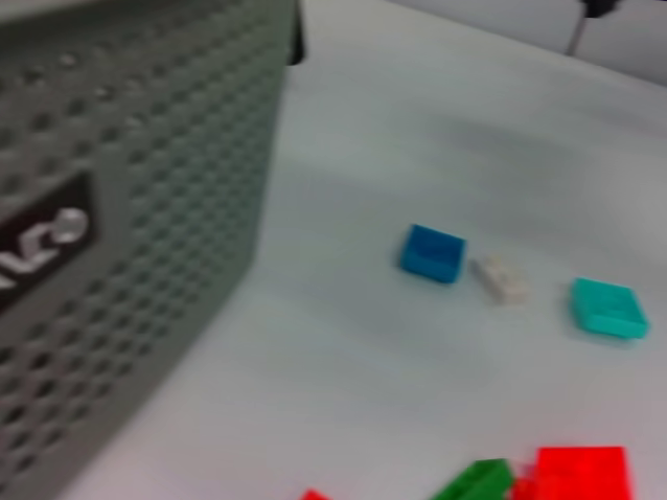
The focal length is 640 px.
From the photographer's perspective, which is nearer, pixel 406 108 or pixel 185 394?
pixel 185 394

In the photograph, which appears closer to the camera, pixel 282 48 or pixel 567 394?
pixel 282 48

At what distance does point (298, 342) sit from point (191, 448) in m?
0.070

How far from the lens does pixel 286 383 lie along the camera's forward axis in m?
0.260

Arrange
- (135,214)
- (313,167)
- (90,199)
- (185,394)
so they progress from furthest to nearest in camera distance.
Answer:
1. (313,167)
2. (185,394)
3. (135,214)
4. (90,199)

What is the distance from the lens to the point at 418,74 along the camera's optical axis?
59.0cm

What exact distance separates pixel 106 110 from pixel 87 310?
0.177 feet

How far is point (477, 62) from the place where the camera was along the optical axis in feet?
2.144

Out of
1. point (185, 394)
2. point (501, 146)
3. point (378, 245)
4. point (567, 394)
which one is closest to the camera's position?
point (185, 394)

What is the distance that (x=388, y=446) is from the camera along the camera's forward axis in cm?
24.5

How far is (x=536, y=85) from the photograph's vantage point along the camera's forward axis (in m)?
0.631

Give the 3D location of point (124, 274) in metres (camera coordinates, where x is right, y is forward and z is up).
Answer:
(-0.059, 0.180, -0.007)

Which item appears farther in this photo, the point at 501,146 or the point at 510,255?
the point at 501,146

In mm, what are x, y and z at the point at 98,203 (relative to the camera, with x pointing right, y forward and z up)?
(-58, 157, 11)

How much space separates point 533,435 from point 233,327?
0.134 m

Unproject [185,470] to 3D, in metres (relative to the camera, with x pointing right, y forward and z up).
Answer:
(-0.051, 0.220, -0.076)

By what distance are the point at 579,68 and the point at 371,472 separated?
60.1cm

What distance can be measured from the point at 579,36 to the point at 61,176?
72.2 centimetres

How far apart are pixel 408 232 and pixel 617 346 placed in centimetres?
12.4

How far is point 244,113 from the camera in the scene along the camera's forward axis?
0.223m

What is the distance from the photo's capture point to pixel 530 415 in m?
0.273

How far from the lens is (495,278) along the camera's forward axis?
1.097 ft

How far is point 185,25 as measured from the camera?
167 millimetres
